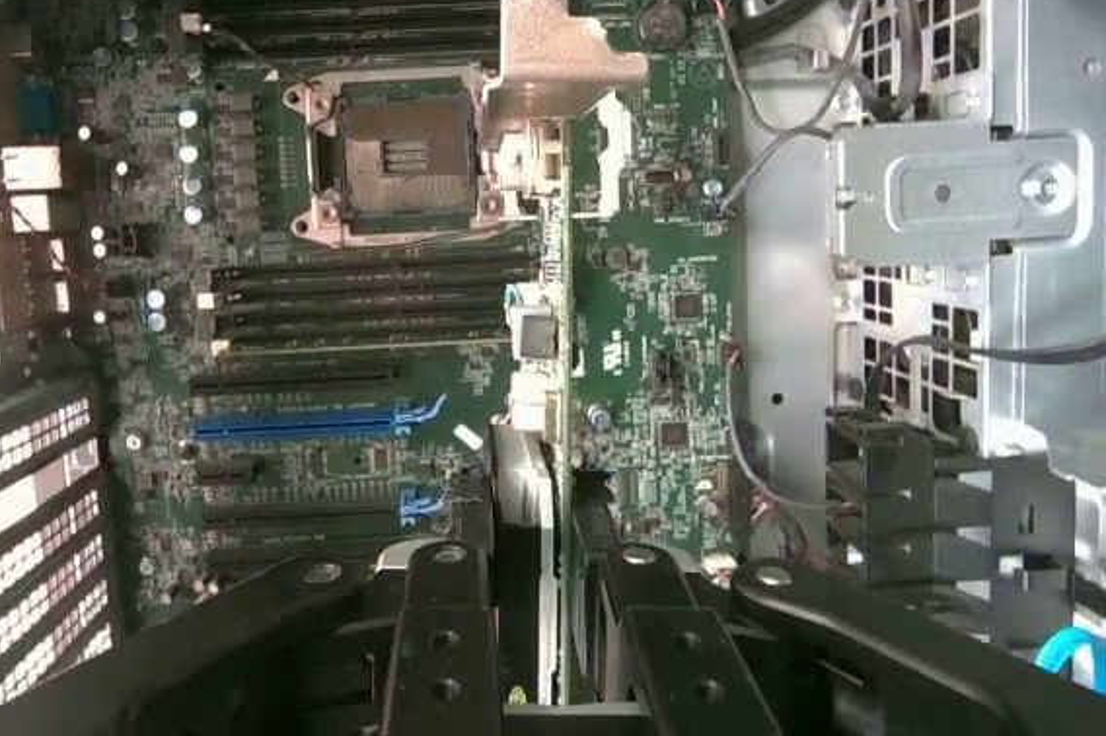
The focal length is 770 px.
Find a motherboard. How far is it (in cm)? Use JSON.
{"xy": [351, 279], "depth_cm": 33.8}
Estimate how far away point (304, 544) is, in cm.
34.9
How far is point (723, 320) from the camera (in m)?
0.346
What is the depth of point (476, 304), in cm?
33.9
